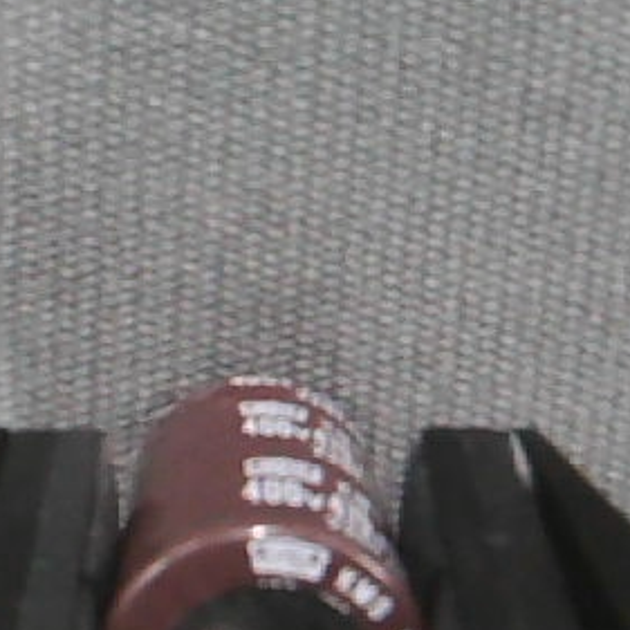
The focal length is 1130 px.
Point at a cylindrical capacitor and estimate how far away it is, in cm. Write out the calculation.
Pixel: (263, 624)
Endpoints: (117, 581), (404, 581)
Apparent size = 404 - 117 = 287 px
Actual size ≈ 2.4 cm
Depth = focal length · actual size / apparent size = 1130 · 2.4 / 287 = 9.4 cm
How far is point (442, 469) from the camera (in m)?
0.108
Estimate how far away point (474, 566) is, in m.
0.095
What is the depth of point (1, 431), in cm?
10.9
